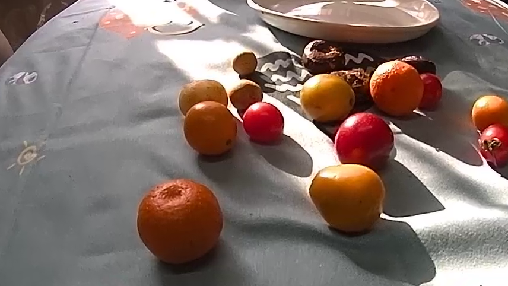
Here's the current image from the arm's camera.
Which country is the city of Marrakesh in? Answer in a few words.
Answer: It is in Morocco.
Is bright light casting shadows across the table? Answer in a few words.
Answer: Yes, it is.
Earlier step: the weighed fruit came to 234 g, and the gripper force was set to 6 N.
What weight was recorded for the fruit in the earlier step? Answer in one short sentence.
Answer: The recorded weight was 234 g.
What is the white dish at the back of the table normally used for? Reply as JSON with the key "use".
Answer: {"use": "serving or holding food"}
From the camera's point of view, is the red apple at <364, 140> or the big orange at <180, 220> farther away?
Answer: The red apple sits farther back.
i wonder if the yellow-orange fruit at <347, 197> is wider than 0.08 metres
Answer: No.
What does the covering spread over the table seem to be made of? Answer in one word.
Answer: Fabric
